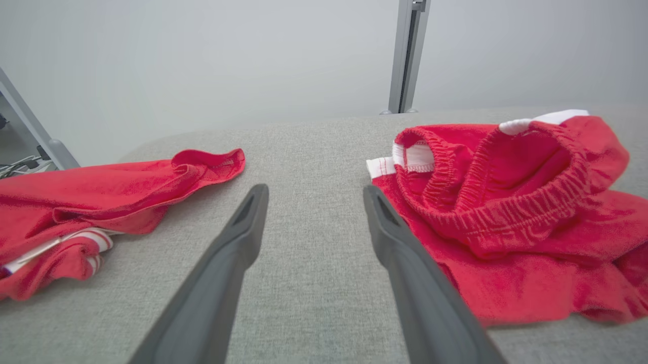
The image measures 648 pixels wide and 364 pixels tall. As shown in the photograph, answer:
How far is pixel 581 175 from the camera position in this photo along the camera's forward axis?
11.8cm

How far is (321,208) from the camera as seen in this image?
217 millimetres

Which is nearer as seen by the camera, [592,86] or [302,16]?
[302,16]

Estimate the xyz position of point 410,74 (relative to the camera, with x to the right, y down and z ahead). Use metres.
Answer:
(0.215, -0.247, 0.604)

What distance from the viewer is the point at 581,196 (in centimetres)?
12.1

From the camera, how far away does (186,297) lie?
0.060 metres

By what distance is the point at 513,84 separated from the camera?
613 millimetres

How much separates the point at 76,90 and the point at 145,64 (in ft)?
0.721

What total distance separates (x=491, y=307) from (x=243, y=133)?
1.070 feet

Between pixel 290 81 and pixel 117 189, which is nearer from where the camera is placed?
pixel 117 189

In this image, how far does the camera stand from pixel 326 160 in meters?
0.276

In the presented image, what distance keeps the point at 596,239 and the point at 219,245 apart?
0.189 metres

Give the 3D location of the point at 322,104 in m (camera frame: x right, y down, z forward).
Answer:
(-0.003, -0.181, 0.643)

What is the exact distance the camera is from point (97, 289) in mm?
178

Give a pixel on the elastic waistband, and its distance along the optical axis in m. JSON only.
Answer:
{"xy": [507, 223], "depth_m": 0.134}

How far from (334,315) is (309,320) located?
16mm

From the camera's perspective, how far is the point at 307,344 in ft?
0.458

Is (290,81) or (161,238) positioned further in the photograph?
(290,81)
